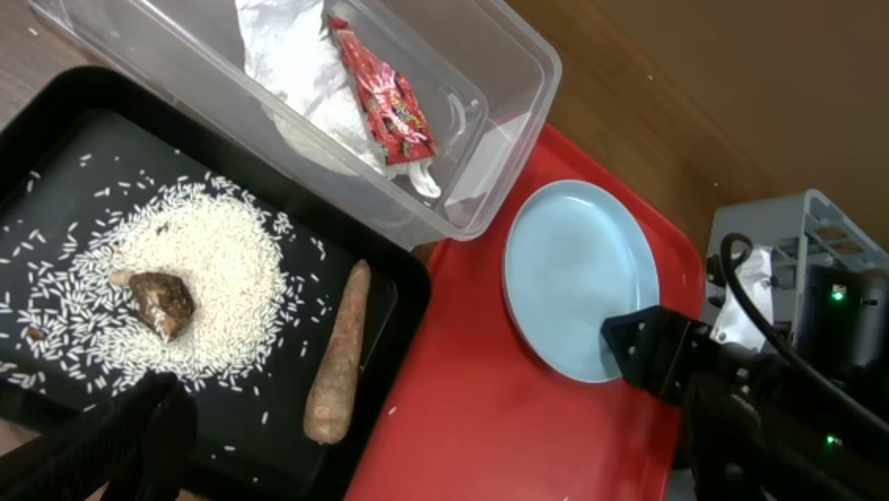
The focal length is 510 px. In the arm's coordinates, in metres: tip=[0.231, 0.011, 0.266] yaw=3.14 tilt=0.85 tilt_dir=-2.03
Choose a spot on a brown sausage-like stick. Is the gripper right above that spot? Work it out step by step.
Brown sausage-like stick: pixel (334, 388)
Spot straight below the gripper: (243, 374)
Offset right in the picture ≈ 0.053 m
Offset up in the picture ≈ -0.007 m
Picture right, in the arm's axes = (cos(yaw), sin(yaw)) = (cos(3.14), sin(3.14)) = (-1.000, 0.002)
Picture up, in the arm's axes = (-sin(yaw), cos(yaw)) = (-0.002, -1.000)
Move = offset right × picture right + offset up × picture up = 0.053 × (-1.000, 0.002) + (-0.007) × (-0.002, -1.000) = (-0.053, 0.007) m
New position = tip + move = (0.231, 0.011) + (-0.053, 0.007) = (0.178, 0.018) m
Length of the move = √((-0.053)² + 0.007²) = 0.053 m
Lined up (within 0.02 m)? 0.053 ≥ 0.02, so no
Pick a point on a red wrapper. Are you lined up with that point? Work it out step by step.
Red wrapper: pixel (397, 122)
Spot straight below the gripper: (243, 374)
Offset right in the picture ≈ 0.090 m
Offset up in the picture ≈ 0.189 m
Picture right, in the arm's axes = (cos(yaw), sin(yaw)) = (cos(3.14), sin(3.14)) = (-1.000, 0.002)
Picture up, in the arm's axes = (-sin(yaw), cos(yaw)) = (-0.002, -1.000)
Move = offset right × picture right + offset up × picture up = 0.090 × (-1.000, 0.002) + 0.189 × (-0.002, -1.000) = (-0.090, -0.189) m
New position = tip + move = (0.231, 0.011) + (-0.090, -0.189) = (0.141, -0.178) m
Length of the move = √((-0.090)² + (-0.189)²) = 0.209 m
Lined up (within 0.02 m)? 0.209 ≥ 0.02, so no
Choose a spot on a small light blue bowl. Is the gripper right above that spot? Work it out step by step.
Small light blue bowl: pixel (579, 259)
Spot straight below the gripper: (243, 374)
Offset right in the picture ≈ 0.293 m
Offset up in the picture ≈ 0.106 m
Picture right, in the arm's axes = (cos(yaw), sin(yaw)) = (cos(3.14), sin(3.14)) = (-1.000, 0.002)
Picture up, in the arm's axes = (-sin(yaw), cos(yaw)) = (-0.002, -1.000)
Move = offset right × picture right + offset up × picture up = 0.293 × (-1.000, 0.002) + 0.106 × (-0.002, -1.000) = (-0.293, -0.105) m
New position = tip + move = (0.231, 0.011) + (-0.293, -0.105) = (-0.062, -0.094) m
Length of the move = √((-0.293)² + (-0.105)²) = 0.311 m
Lined up (within 0.02 m)? 0.311 ≥ 0.02, so no
